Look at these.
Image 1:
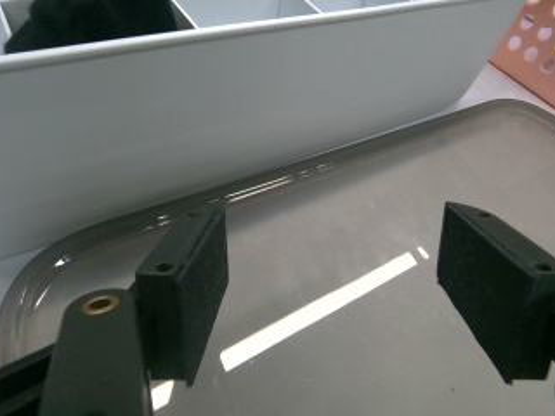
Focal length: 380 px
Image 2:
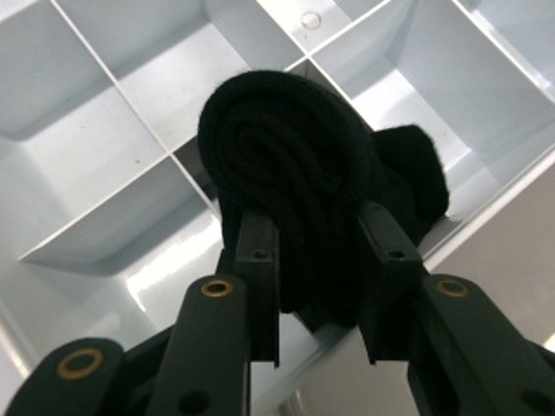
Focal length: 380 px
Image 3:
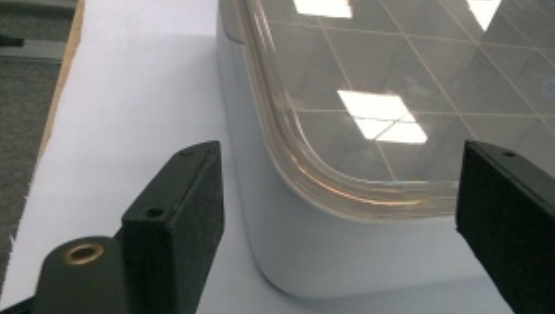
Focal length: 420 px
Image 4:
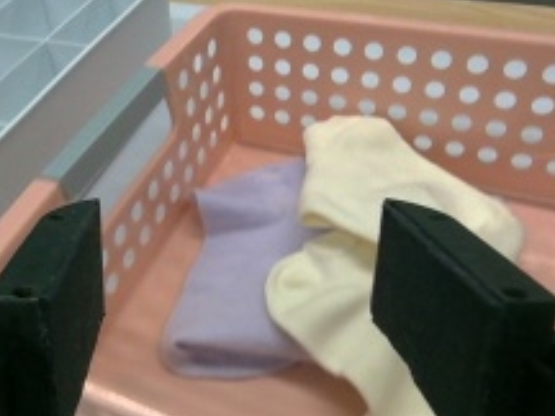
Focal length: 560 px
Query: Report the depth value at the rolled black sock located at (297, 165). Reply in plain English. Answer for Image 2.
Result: I'd estimate 87 millimetres.
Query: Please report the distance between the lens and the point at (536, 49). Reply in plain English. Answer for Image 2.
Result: Depth: 197 millimetres.
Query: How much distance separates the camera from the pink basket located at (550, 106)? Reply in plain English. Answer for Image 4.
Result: Estimated at 262 millimetres.
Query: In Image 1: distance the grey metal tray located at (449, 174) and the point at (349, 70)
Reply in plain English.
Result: It comes to 89 millimetres.
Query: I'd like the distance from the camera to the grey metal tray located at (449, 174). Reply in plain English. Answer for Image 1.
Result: Maybe 198 millimetres.
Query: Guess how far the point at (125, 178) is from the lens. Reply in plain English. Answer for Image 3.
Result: That's 224 millimetres.
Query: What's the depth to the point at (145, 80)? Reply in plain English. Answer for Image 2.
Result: Depth: 191 millimetres.
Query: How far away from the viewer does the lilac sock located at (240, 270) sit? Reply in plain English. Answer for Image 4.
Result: The camera is 252 millimetres from the lilac sock located at (240, 270).
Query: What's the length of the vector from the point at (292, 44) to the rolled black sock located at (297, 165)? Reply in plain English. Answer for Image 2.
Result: My estimate is 74 millimetres.
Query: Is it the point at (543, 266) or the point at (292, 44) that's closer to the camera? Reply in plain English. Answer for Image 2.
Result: The closer one is the point at (292, 44).
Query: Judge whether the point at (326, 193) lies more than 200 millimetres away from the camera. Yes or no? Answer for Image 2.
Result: No.
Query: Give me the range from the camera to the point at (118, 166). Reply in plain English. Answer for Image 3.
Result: That's 229 millimetres.
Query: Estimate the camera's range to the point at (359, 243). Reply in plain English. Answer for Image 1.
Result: 162 millimetres or so.
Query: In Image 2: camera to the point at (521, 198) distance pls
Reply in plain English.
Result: Its depth is about 188 millimetres.
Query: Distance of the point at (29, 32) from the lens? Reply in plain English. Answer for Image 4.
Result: Maybe 387 millimetres.
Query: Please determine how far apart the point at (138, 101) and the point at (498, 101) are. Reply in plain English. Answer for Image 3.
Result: Just about 224 millimetres.
